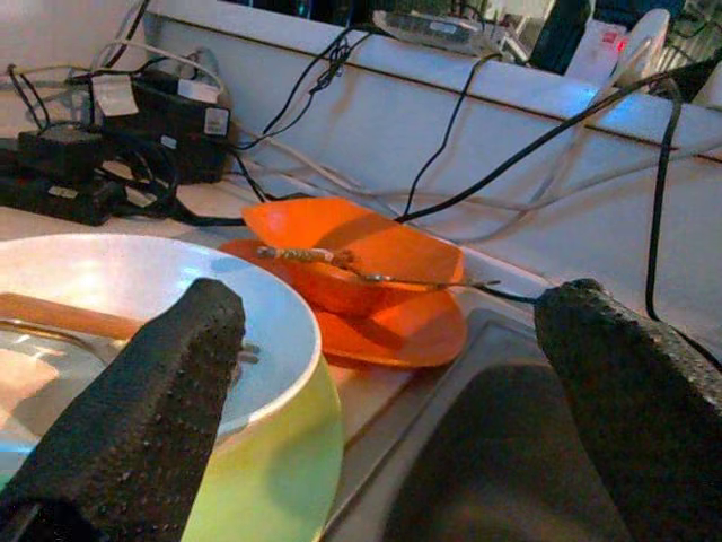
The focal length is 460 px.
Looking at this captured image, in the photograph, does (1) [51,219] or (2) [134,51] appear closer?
(1) [51,219]

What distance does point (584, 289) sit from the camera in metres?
0.09

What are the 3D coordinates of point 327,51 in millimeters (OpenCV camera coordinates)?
(-33, -246, 528)

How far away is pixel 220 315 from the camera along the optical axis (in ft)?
0.28

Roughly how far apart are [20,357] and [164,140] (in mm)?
426

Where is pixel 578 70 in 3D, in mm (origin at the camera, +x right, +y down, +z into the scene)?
(228, -197, 461)

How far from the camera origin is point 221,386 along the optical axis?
8.3 cm

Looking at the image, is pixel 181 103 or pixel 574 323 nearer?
pixel 574 323

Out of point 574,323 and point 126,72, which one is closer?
point 574,323

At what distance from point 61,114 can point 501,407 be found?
0.66 metres

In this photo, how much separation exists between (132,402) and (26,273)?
0.630 feet

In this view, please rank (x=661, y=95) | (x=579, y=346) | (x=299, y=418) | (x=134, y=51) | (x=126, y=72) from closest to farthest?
(x=579, y=346)
(x=299, y=418)
(x=661, y=95)
(x=126, y=72)
(x=134, y=51)

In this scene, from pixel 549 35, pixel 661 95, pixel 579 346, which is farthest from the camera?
pixel 549 35

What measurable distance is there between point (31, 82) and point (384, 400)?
61.2cm

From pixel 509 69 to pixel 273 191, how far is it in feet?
1.04

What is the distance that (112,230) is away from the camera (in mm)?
412

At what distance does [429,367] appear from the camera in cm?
33.5

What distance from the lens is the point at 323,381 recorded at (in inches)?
10.39

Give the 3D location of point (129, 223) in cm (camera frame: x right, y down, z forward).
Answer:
(-21.8, -3.8, 43.7)

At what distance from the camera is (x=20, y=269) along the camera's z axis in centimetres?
20.6

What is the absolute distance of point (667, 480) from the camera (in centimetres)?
6.5

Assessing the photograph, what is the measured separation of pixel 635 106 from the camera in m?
0.39

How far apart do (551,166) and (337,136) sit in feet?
0.82
